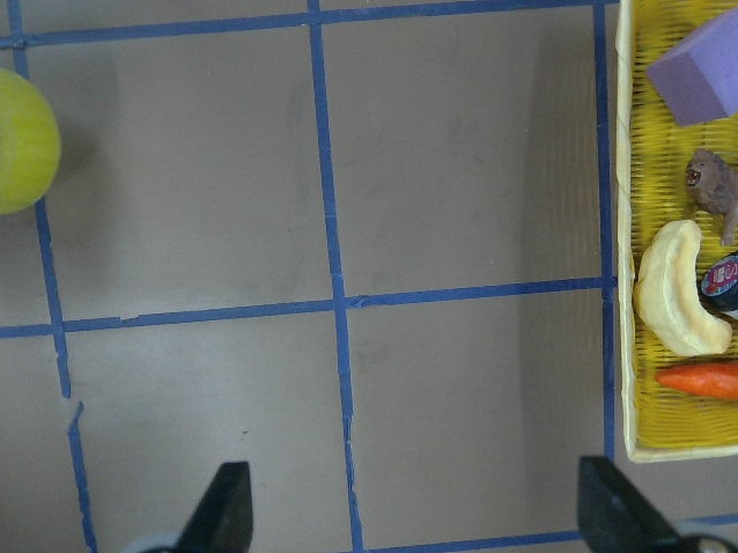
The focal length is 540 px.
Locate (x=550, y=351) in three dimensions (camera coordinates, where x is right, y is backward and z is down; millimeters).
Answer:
(163, -482, 67)

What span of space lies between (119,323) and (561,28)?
451 millimetres

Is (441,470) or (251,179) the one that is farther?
(441,470)

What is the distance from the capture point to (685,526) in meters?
0.509

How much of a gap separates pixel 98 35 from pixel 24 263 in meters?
0.201

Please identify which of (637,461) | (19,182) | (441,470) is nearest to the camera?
(19,182)

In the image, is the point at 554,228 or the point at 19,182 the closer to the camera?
the point at 19,182

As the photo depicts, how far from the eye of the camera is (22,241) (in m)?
0.457

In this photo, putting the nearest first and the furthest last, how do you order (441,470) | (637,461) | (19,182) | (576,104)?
(19,182) → (637,461) → (576,104) → (441,470)

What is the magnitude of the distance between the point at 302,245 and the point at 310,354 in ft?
0.318

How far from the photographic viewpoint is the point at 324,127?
1.478 ft

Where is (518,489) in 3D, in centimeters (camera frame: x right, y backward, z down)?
(14.0, -50.0, 19.9)

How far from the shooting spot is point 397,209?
0.461 metres

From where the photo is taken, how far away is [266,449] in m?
0.488

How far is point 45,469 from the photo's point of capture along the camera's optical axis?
48.5 centimetres

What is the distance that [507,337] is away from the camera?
479mm

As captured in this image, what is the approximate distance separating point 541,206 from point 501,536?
31.0cm

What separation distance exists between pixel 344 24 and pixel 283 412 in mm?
336

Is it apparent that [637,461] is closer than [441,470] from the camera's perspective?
Yes

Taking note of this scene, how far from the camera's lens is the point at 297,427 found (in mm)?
486

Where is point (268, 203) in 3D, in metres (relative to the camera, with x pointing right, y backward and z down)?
(-0.085, -0.458, -0.063)

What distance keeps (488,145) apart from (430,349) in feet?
0.605

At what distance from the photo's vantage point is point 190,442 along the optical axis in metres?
0.485
